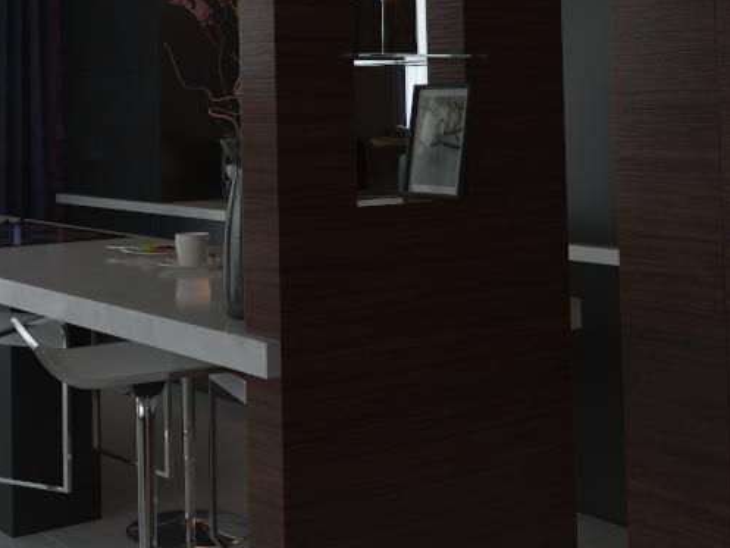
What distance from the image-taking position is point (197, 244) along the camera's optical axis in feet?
10.6

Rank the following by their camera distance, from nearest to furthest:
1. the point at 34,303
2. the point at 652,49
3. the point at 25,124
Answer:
the point at 34,303
the point at 652,49
the point at 25,124

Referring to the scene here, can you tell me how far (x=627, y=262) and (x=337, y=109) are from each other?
137 cm

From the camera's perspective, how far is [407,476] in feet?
8.16

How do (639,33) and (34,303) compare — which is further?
(639,33)

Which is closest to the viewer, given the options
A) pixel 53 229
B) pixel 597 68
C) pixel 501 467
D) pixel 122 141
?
pixel 501 467

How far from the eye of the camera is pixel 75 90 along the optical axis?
19.8 feet

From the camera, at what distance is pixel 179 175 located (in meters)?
5.55

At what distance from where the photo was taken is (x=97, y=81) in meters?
5.85

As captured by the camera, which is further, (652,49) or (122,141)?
(122,141)

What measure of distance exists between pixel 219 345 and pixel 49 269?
105cm

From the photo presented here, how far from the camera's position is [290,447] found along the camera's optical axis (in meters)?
2.31

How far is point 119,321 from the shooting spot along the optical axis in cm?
265

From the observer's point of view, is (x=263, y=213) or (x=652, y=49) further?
(x=652, y=49)

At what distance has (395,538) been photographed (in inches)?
97.6

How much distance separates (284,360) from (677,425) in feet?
4.74

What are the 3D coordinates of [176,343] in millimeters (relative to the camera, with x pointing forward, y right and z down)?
(2483, -355, 130)

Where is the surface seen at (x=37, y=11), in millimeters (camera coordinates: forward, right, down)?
(6058, -1576, -1249)

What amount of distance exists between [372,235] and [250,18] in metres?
0.45

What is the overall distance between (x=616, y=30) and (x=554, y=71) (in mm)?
800

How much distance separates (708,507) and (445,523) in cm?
105

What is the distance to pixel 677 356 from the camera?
3.37 m

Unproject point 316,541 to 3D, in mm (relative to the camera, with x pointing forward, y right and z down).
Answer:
(2361, -88, 454)
